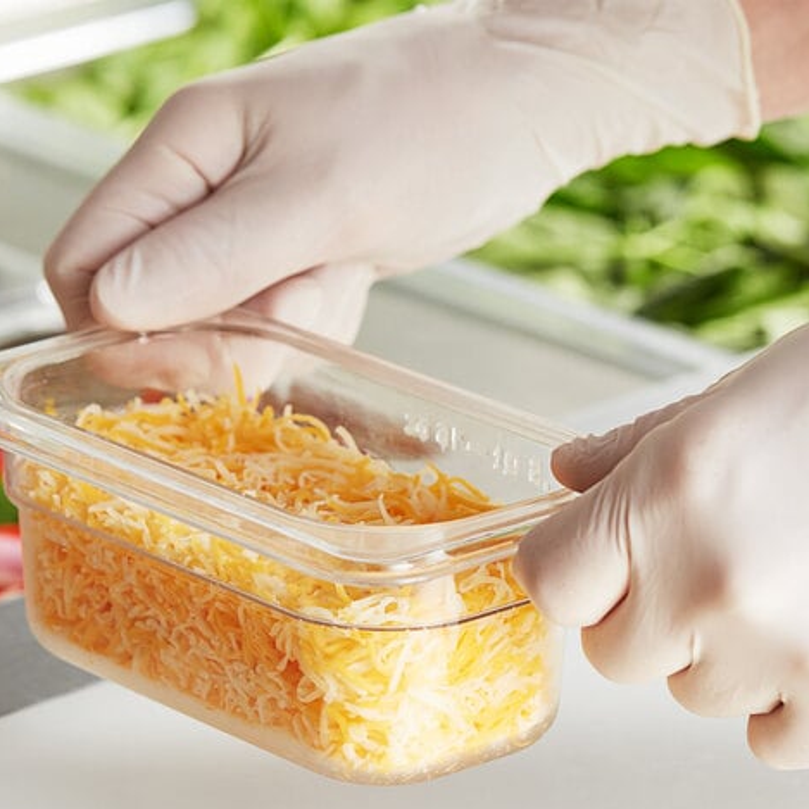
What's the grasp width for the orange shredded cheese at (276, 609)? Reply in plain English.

roughly 83 mm

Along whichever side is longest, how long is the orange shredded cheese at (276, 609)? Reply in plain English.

155 mm, roughly.

